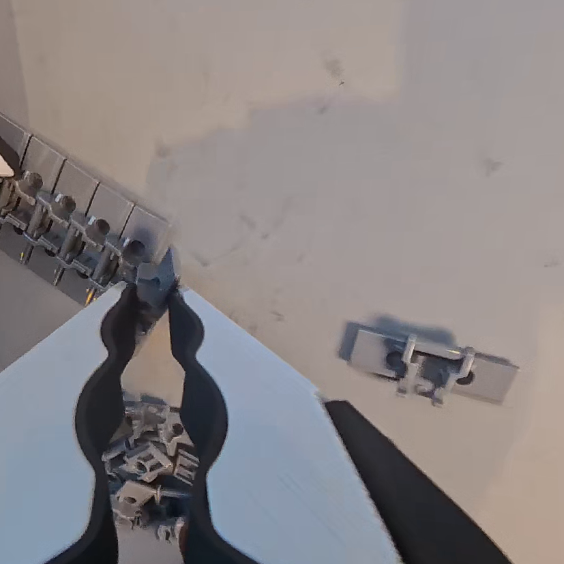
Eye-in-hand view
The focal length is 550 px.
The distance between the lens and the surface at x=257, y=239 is 14.9 cm.
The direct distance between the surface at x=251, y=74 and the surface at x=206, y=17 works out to 1.6 cm.
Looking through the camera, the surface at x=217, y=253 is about 15.2 cm away.
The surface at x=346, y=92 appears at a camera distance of 13.5 cm.
